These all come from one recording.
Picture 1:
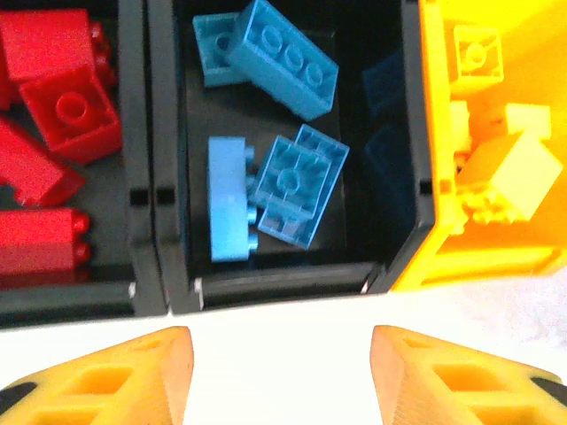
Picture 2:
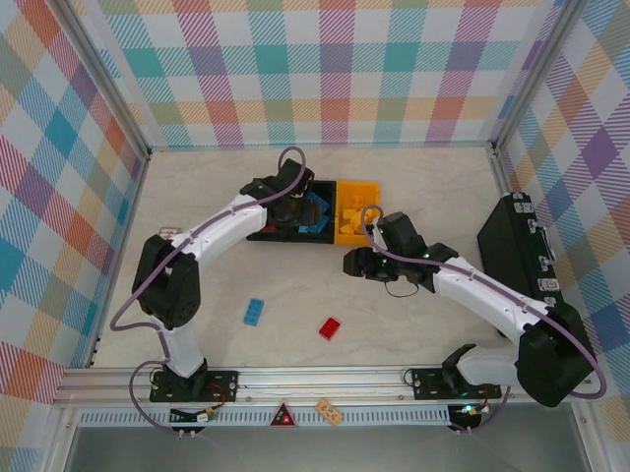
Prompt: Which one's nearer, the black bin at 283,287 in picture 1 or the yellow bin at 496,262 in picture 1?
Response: The black bin.

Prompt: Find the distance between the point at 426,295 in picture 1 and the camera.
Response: About 24.1 cm.

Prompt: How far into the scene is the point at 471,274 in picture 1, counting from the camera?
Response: About 21.1 cm.

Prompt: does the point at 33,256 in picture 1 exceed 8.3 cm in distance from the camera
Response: Yes.

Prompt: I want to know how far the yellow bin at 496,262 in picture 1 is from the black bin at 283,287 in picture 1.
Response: About 13.3 cm.

